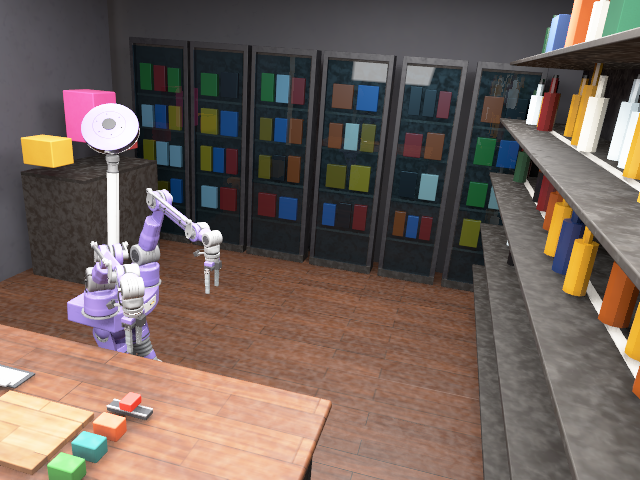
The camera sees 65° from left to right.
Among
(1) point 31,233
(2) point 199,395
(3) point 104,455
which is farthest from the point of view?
(1) point 31,233

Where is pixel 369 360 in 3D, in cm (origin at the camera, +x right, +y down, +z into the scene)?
(36.9, 89.8, 374.3)

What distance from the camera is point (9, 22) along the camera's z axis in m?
4.21

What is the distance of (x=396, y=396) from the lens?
3354 millimetres

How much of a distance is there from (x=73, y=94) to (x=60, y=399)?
345.5 centimetres

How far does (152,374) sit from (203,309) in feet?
7.54

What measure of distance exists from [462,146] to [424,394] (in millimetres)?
2676

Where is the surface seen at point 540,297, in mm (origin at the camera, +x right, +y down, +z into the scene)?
(836, 218, 1903)

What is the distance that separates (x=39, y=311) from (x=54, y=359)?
2.31m

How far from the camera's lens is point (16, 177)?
4.52 metres

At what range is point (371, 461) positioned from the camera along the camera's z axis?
278.3 centimetres

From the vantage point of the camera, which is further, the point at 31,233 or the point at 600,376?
the point at 31,233

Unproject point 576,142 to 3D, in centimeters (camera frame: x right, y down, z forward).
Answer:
(129.7, -49.3, 254.0)

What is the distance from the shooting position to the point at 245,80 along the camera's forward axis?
502.8 cm

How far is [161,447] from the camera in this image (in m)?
1.66

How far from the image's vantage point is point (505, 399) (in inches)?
80.59

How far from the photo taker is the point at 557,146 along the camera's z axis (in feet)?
8.53

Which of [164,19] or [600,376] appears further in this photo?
[164,19]

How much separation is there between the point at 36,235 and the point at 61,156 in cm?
86.6

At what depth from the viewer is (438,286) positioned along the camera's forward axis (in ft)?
16.85

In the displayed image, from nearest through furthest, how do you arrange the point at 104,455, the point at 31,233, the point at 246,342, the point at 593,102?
the point at 104,455, the point at 593,102, the point at 246,342, the point at 31,233

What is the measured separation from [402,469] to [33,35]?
15.169 feet

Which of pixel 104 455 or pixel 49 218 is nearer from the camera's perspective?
pixel 104 455
